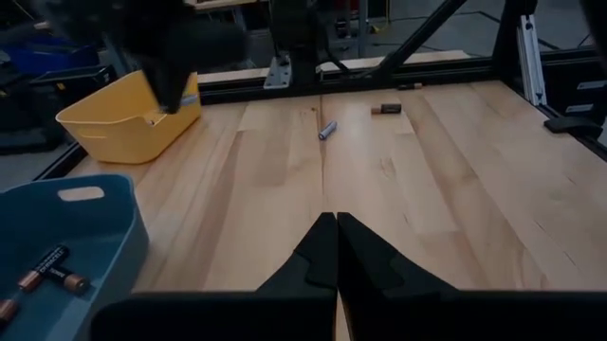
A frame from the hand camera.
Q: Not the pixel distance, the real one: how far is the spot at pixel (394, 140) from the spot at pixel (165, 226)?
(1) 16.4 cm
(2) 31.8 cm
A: 2
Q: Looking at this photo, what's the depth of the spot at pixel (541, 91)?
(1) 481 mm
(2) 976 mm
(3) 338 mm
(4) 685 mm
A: 1
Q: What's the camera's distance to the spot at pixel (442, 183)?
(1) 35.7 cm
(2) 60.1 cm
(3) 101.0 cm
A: 1
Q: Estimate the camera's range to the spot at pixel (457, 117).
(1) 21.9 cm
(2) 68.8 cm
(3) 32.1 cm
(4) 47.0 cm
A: 4
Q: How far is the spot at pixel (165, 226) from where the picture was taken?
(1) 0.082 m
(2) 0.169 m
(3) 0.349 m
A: 3
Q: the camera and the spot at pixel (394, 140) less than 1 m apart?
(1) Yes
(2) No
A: 1
